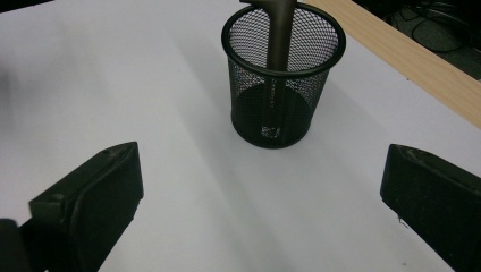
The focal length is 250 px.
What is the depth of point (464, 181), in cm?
6.4
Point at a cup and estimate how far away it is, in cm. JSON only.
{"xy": [281, 85], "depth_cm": 16.7}
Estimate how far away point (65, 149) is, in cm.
24.3
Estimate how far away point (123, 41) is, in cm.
33.6
